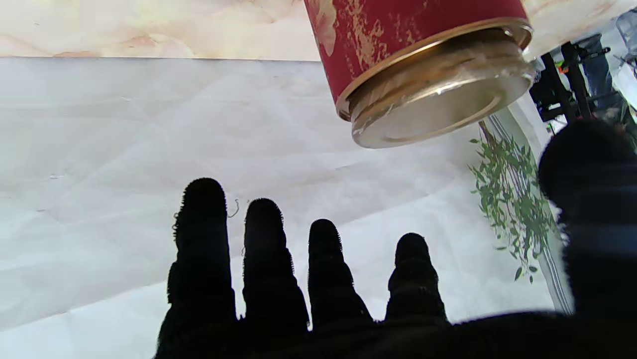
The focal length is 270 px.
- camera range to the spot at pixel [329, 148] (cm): 41
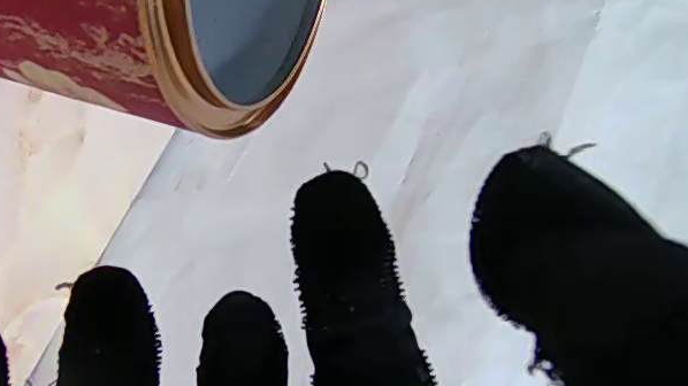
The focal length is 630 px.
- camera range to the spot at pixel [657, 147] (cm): 40
